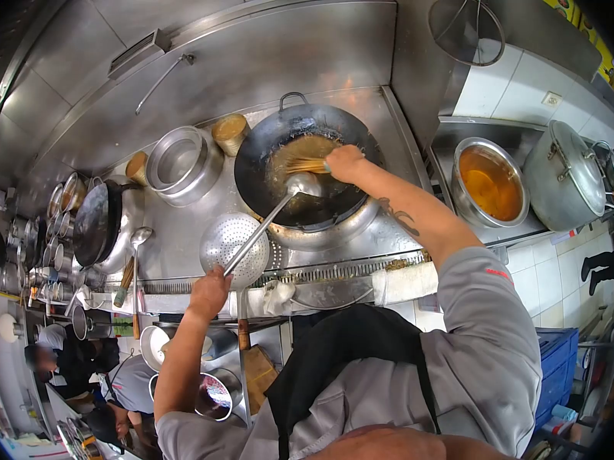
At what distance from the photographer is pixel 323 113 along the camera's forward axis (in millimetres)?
755

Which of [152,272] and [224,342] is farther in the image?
[152,272]

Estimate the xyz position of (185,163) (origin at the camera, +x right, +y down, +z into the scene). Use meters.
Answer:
(-0.557, -0.311, 0.951)

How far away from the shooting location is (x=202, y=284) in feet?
1.60

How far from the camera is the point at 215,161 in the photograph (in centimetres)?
94.8

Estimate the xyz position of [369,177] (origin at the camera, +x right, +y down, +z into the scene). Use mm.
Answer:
(123, -104, 449)

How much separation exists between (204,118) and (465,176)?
1131 mm

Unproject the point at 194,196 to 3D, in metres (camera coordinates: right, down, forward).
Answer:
(-0.496, -0.151, 0.952)

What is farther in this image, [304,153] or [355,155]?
[304,153]

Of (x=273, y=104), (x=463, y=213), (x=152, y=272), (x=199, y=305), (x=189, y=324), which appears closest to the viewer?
(x=189, y=324)

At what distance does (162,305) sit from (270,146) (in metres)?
0.75

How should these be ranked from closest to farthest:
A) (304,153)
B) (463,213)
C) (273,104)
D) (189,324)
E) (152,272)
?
1. (189,324)
2. (463,213)
3. (304,153)
4. (152,272)
5. (273,104)

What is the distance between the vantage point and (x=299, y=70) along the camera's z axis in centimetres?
89.6

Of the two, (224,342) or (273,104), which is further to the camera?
(273,104)

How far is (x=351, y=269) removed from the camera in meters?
0.80

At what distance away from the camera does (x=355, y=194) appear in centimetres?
73.7

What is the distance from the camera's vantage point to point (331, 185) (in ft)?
2.35

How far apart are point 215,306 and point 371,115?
3.060 feet

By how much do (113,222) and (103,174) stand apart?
63.2 centimetres

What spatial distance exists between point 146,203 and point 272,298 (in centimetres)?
86.3

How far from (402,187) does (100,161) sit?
163.7cm

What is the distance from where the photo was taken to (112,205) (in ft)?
2.68

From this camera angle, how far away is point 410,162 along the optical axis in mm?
884
